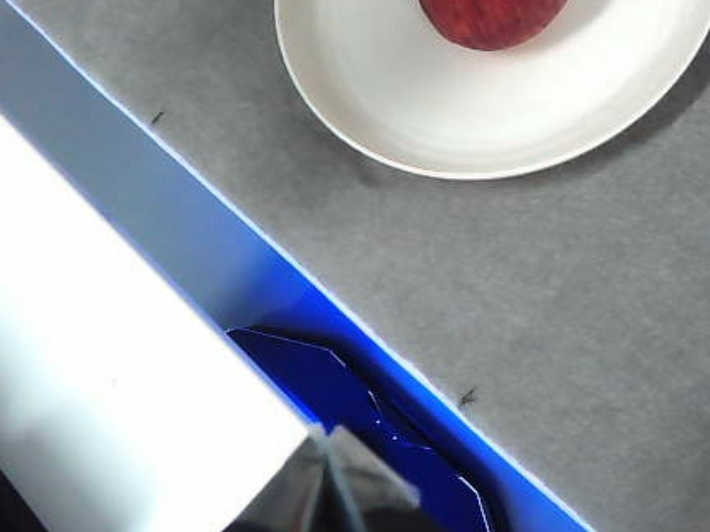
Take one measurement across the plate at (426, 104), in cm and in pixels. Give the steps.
Real size ≈ 19.1 cm
Edges: (281, 47), (699, 47)
Apparent size = 699 - 281 = 418 px
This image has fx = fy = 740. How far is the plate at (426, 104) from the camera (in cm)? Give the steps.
Distance from the camera = focal length * real size / apparent size = 740 * 19.1 / 418 = 33.8 cm
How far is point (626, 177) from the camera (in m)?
0.333
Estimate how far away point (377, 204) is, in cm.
36.1
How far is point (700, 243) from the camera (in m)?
0.319
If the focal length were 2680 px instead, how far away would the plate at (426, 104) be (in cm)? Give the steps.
Distance from the camera = focal length * real size / apparent size = 2680 * 19.1 / 418 = 122.5 cm
